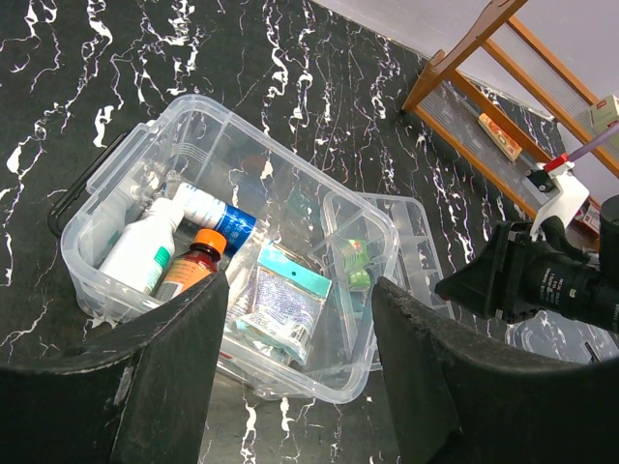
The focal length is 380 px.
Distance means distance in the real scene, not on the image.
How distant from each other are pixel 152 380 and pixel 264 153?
254 millimetres

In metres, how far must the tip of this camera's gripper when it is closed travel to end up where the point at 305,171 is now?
0.181

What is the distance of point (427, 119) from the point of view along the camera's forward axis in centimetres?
60.0

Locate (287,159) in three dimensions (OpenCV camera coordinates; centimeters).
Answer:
(-1.2, -6.1, 31.0)

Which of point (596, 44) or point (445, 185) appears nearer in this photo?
point (445, 185)

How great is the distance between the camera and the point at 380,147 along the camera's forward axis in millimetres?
557

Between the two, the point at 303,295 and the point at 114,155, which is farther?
the point at 303,295

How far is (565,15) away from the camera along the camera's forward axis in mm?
678

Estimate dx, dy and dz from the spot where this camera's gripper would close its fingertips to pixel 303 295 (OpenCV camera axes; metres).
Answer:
(0.003, 0.037, 0.204)

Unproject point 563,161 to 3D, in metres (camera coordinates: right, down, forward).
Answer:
(0.236, -0.066, 0.339)

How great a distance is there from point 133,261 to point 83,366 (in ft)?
0.841

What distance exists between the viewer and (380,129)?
0.573m

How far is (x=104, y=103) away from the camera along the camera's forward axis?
1.257 feet

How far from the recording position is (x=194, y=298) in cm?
11.3

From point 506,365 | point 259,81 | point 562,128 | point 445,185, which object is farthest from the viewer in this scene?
point 562,128

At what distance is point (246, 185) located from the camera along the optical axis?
0.361 metres

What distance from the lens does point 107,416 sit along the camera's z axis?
0.197 feet

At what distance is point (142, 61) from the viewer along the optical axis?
0.425 meters

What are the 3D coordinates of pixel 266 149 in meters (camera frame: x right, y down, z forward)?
(-0.029, -0.069, 0.308)

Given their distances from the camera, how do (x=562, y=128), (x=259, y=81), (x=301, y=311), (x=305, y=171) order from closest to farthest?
(x=305, y=171) < (x=301, y=311) < (x=259, y=81) < (x=562, y=128)

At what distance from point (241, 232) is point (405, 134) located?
355 millimetres

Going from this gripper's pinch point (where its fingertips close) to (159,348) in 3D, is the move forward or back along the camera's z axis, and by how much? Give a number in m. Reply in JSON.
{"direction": "back", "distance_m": 0.068}

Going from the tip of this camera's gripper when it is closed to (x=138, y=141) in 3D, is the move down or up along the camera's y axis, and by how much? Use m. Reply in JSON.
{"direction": "up", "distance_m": 0.082}

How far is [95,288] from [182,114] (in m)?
0.142

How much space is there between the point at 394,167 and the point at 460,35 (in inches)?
14.36

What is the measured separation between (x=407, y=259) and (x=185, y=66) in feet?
1.197

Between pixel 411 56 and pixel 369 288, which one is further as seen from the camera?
pixel 411 56
